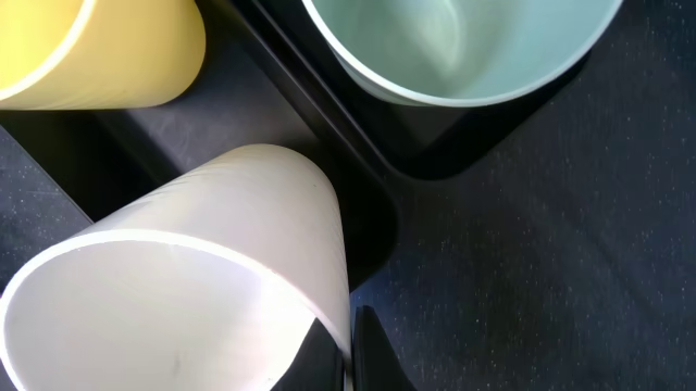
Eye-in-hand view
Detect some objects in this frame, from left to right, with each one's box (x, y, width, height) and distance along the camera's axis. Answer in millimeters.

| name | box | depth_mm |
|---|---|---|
| black plastic tray | [0, 0, 398, 390] | 153 |
| black plastic tray | [217, 0, 372, 179] | 160 |

